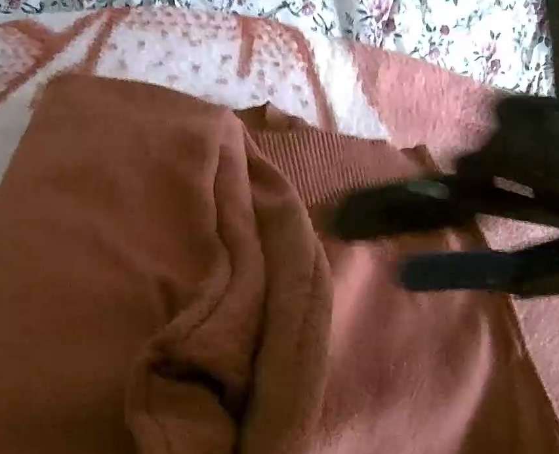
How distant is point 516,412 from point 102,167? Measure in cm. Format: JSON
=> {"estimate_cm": 24.6}
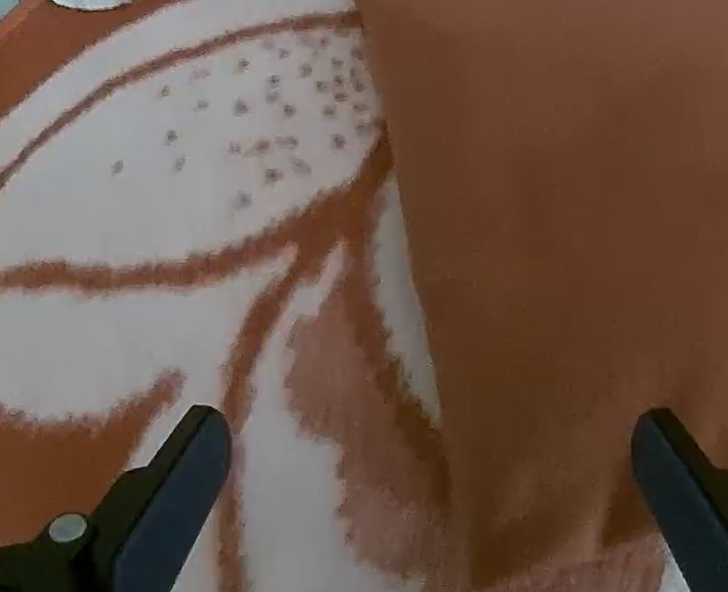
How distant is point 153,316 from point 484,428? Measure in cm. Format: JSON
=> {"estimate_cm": 14.3}
